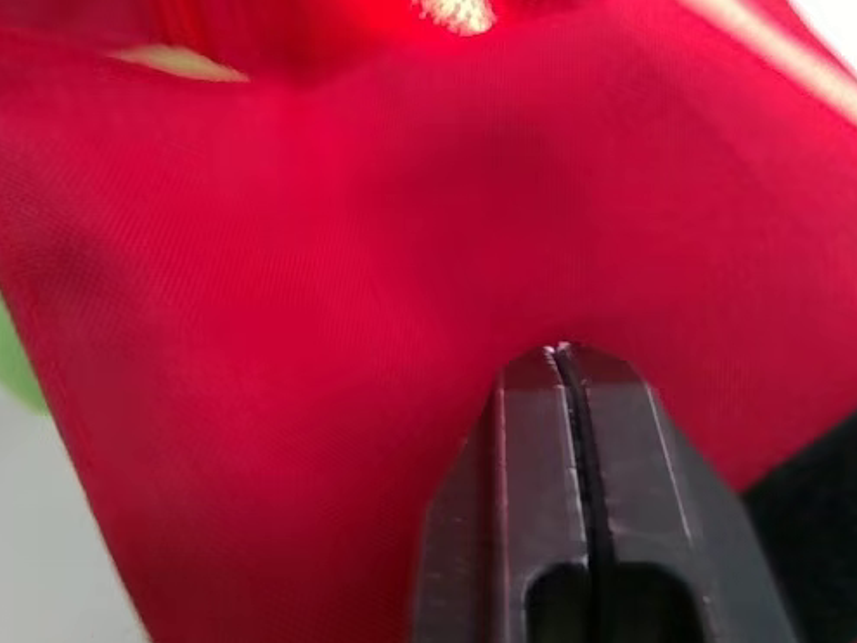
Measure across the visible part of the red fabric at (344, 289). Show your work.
Real size ≈ 13.6 cm
Endpoints: (55, 417), (800, 89)
Size in pixels = √((800 − 55)² + (417 − 89)²) = 814 px
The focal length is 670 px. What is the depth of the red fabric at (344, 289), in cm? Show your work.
Depth = focal length × real size ÷ size in pixels = 670 × 13.6 ÷ 814 = 11.2 cm
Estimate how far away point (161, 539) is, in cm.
8.4
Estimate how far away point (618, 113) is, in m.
0.12
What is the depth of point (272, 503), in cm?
8.6
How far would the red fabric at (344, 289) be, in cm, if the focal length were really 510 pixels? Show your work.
Depth = focal length × real size ÷ size in pixels = 510 × 13.6 ÷ 814 = 8.5 cm
